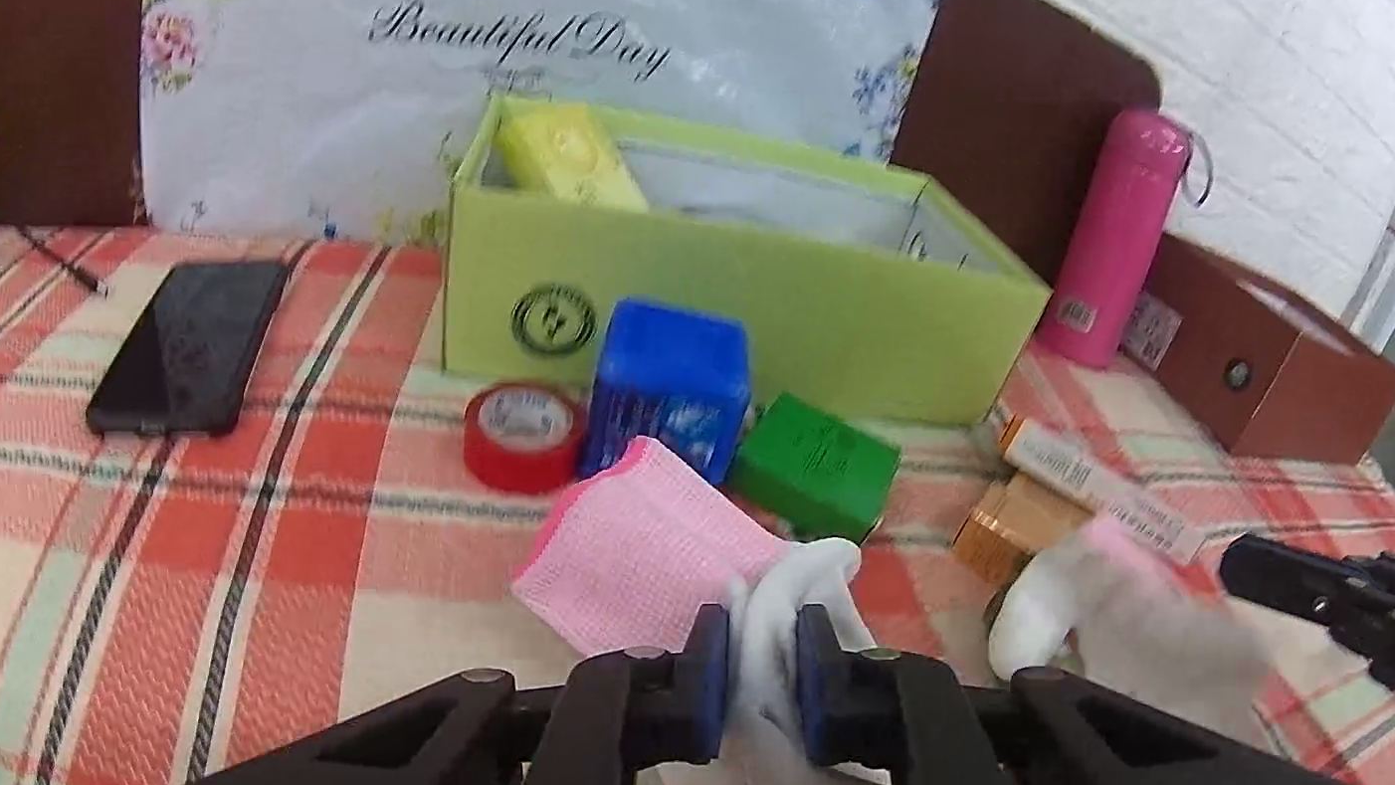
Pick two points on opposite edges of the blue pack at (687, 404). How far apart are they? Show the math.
Actual span ~ 5.4 cm
Opposite edges: (592, 385), (745, 416)
Span in the image = sqrt((745 - 592)**2 + (416 - 385)**2) = 156 px
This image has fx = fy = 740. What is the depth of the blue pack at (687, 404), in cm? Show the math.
Depth = focal length * actual span / span in the image = 740 * 5.4 / 156 = 25.6 cm
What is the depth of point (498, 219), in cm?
26.4
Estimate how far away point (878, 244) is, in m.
0.480
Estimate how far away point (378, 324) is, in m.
0.317
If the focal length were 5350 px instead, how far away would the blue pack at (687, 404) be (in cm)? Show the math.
Depth = focal length * actual span / span in the image = 5350 * 5.4 / 156 = 185.2 cm
